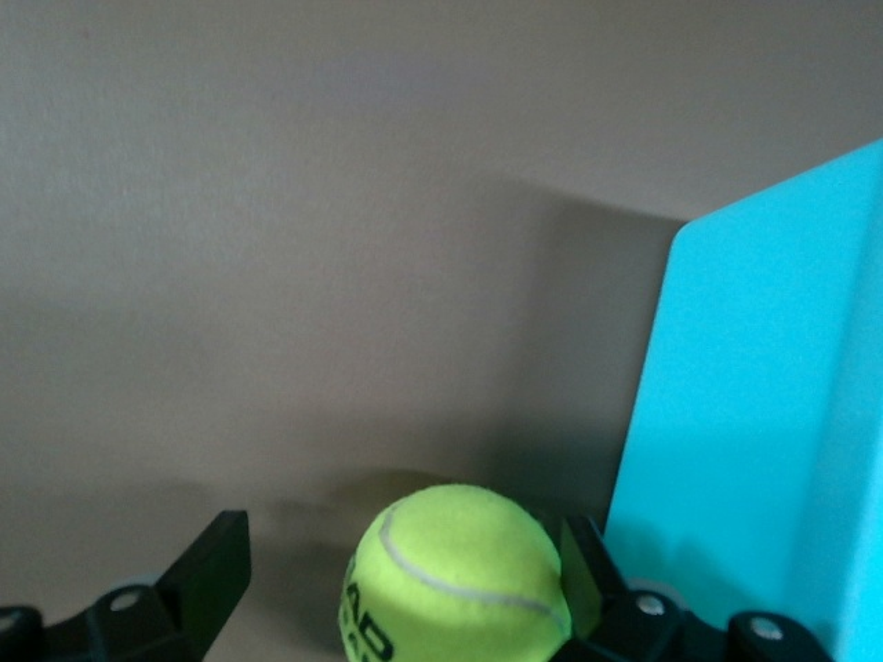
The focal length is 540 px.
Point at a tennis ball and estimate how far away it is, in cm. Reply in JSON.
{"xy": [458, 571], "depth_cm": 13.1}
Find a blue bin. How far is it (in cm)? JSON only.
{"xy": [752, 415], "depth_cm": 13.7}
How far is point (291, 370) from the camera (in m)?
0.175
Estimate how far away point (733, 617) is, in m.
0.100
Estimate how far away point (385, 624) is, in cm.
12.9
